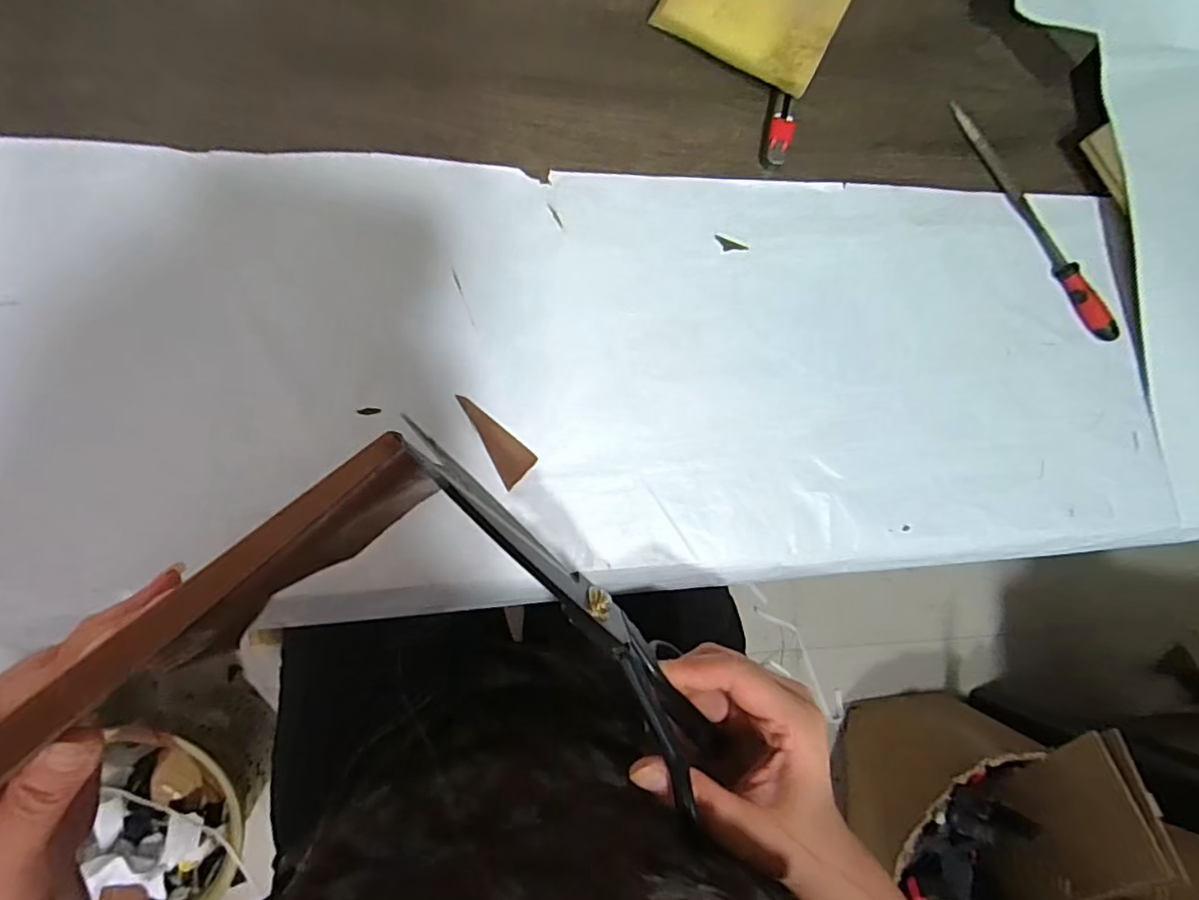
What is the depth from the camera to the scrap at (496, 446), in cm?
35.6
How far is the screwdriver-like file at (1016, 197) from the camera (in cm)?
42.0
